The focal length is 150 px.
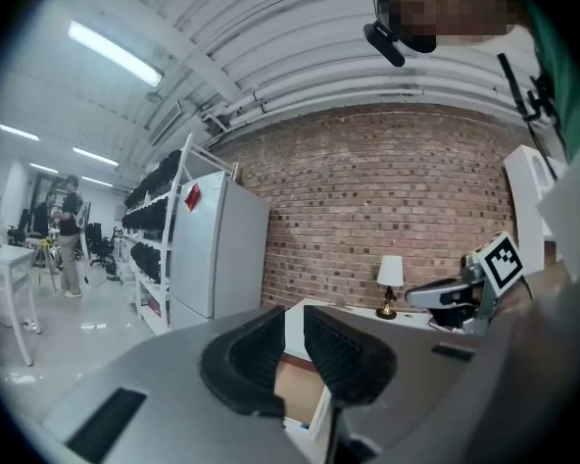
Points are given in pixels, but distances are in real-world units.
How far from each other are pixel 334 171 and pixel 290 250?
0.758 meters

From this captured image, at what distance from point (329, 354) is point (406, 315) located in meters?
1.071

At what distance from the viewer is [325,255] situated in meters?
1.084

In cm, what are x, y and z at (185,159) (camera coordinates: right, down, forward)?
(-88.6, -61.5, 102.8)

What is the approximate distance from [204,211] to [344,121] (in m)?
1.430

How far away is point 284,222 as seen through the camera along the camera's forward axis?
4.177ft

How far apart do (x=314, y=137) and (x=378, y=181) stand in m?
0.737

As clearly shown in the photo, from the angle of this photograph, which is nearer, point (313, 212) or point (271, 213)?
point (313, 212)

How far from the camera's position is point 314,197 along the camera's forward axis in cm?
118.5

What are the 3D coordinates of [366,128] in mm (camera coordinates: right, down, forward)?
(678, -915, 1058)

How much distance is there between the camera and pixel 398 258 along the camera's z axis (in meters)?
0.751

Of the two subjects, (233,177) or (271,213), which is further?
(233,177)

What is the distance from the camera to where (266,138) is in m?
1.531

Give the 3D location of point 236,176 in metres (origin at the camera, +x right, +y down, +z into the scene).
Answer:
(-0.636, -0.665, 1.637)

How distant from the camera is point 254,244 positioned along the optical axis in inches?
43.21

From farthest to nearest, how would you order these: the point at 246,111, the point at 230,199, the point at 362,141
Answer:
the point at 246,111 → the point at 362,141 → the point at 230,199

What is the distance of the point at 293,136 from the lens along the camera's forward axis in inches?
54.05

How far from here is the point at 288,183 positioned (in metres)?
1.312

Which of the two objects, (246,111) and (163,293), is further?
(246,111)

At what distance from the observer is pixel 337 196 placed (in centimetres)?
110.5

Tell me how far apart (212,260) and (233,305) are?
0.370 m

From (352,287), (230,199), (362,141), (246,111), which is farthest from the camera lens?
(246,111)

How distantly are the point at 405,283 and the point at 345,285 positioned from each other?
42.0cm
